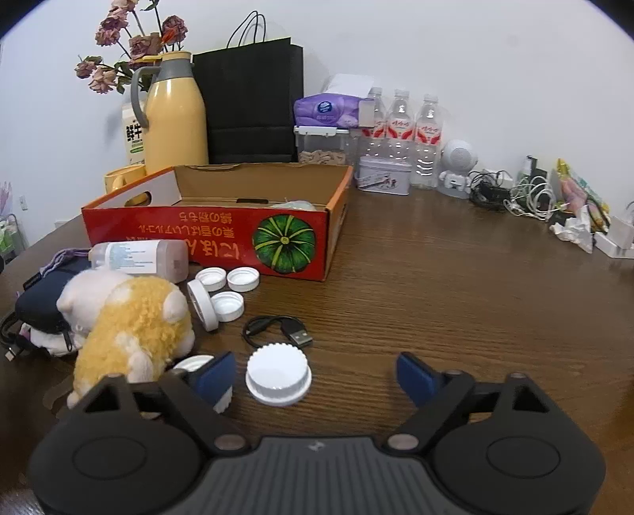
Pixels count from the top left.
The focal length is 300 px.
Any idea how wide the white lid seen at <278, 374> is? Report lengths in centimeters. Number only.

4.1

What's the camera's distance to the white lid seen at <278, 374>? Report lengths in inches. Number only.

6.7

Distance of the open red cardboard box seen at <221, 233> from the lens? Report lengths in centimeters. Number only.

26.6

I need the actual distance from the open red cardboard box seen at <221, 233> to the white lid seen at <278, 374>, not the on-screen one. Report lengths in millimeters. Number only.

156

